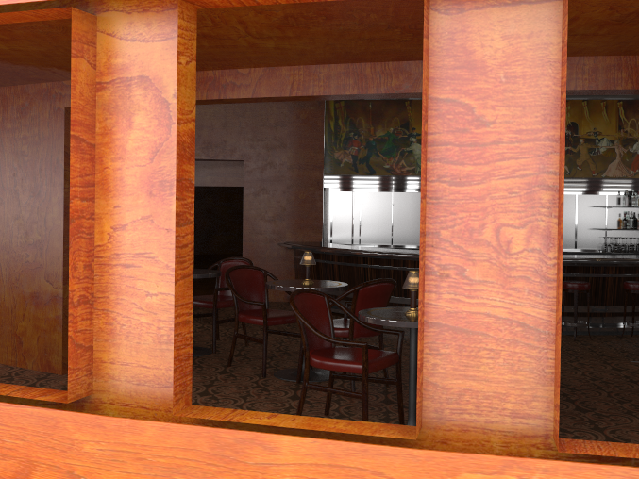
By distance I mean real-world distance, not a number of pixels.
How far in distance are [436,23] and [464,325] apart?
3.30 ft

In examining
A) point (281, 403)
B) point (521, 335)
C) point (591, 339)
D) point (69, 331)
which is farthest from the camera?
point (591, 339)

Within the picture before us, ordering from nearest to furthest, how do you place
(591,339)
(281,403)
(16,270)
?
(281,403) → (16,270) → (591,339)

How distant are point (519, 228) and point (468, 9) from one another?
0.73 metres

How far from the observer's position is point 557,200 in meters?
2.72

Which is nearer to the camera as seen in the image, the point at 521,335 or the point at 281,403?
the point at 521,335

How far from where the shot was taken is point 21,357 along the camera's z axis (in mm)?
6576

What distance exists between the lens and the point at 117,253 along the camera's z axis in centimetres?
311

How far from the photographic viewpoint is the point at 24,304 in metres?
6.54

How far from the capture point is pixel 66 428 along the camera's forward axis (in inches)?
116

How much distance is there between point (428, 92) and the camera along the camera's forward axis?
2.78 m

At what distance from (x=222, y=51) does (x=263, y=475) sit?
2.92 m

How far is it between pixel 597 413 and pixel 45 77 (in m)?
4.53

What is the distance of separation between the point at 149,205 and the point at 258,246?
37.7ft

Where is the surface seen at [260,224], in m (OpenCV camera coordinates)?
(-1.02, -0.26, 14.52)

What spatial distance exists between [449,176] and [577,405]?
3.56 meters

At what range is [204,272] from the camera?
23.9 ft

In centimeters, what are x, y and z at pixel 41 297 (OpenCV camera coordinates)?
(-217, 45, 644)

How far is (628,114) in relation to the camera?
14.3m

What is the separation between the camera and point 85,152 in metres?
3.06

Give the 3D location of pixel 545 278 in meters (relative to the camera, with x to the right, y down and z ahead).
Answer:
(0.72, 0.12, 2.74)

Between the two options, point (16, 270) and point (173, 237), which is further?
point (16, 270)

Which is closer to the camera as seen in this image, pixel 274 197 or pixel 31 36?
pixel 31 36
